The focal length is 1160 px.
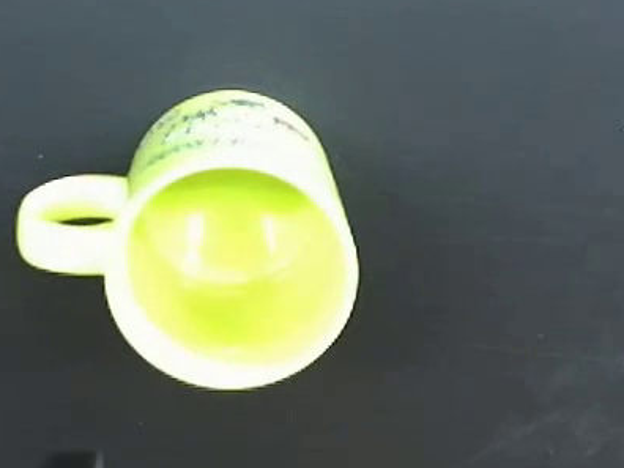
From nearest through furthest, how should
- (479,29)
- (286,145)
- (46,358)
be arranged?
(286,145) → (479,29) → (46,358)

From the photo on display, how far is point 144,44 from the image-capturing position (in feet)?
1.51

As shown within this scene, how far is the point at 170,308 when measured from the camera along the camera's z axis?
1.392ft

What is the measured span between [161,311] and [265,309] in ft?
0.15

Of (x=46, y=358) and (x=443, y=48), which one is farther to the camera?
(x=46, y=358)

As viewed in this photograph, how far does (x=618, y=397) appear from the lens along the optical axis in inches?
20.92

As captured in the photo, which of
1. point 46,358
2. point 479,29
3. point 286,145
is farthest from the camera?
point 46,358

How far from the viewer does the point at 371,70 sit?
0.47m

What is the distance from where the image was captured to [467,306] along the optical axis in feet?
1.67

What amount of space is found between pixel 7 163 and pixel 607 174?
0.25 meters

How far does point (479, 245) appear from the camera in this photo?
0.50 m

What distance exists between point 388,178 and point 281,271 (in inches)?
2.40

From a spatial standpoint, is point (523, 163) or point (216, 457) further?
point (216, 457)

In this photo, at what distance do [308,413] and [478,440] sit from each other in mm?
80

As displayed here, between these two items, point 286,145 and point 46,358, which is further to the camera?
point 46,358

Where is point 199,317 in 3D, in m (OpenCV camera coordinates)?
(-0.043, 0.031, 0.433)

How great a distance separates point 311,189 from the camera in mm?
381

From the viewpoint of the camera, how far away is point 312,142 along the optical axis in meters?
0.46

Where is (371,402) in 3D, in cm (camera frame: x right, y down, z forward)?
(2.6, 7.7, 52.4)

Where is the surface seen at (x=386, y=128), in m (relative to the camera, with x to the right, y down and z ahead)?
(0.029, -0.042, 0.479)

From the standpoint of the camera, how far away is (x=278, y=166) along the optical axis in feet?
1.24

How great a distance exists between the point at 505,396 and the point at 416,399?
4.0cm

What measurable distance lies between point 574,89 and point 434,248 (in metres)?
0.08
